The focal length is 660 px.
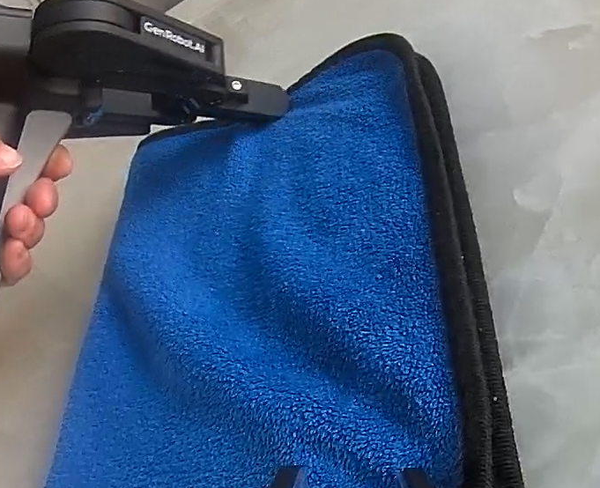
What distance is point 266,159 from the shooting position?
0.310 m

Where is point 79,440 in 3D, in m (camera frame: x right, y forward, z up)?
(-0.092, 0.252, -0.078)

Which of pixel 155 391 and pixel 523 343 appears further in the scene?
pixel 155 391

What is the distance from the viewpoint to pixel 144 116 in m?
0.328

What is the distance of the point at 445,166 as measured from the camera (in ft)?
0.782

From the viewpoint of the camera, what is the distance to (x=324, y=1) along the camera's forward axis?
44.9cm

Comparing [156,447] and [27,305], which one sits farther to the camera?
[27,305]

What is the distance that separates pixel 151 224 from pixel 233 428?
148mm

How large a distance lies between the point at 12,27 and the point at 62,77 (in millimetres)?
35

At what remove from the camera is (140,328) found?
0.275 m

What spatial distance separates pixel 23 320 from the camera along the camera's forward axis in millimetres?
401

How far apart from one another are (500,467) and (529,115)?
0.145 meters

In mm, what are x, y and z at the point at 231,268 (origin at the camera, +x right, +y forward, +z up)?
(-28, 270, -10)

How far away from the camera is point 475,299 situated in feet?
0.640

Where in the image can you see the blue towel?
(277, 297)

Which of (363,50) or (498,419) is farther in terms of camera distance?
(363,50)

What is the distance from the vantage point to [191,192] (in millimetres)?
326
